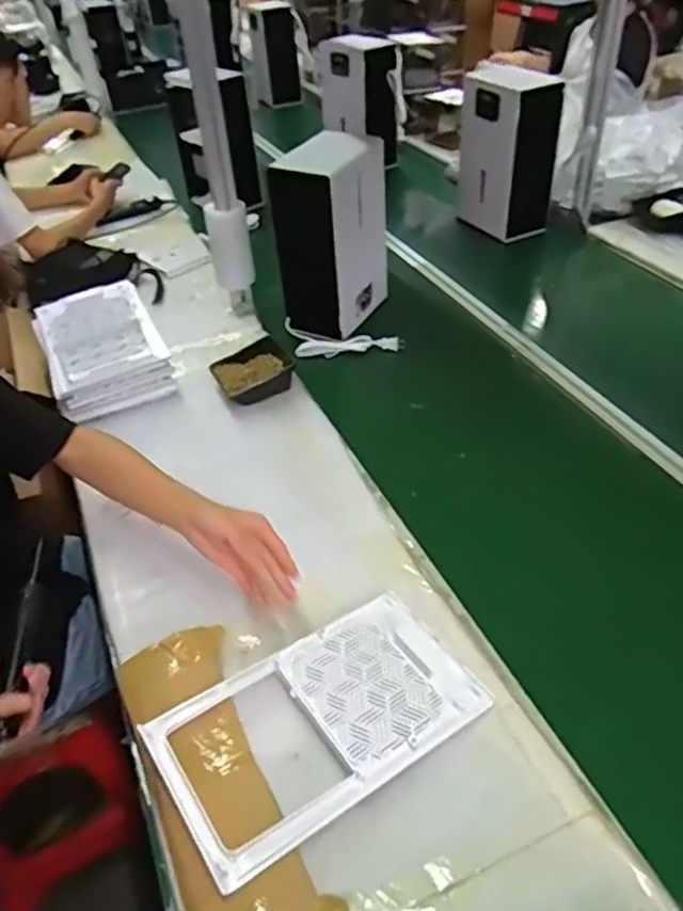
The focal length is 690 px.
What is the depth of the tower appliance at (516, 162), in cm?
168.9
